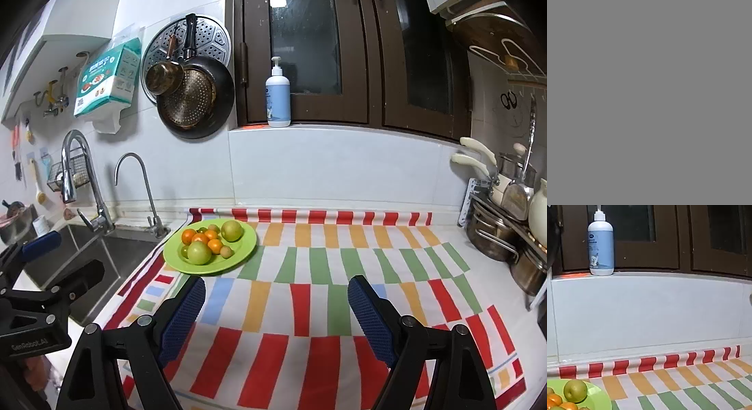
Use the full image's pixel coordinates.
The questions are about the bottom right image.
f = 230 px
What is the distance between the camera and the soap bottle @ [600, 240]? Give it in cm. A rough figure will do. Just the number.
52
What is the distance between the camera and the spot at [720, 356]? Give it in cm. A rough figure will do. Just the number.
70
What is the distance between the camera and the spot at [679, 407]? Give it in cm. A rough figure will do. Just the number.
45
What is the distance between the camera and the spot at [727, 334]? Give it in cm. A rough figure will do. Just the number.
74
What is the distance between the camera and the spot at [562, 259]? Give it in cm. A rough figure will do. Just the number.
55
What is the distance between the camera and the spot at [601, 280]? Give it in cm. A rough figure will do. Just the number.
53
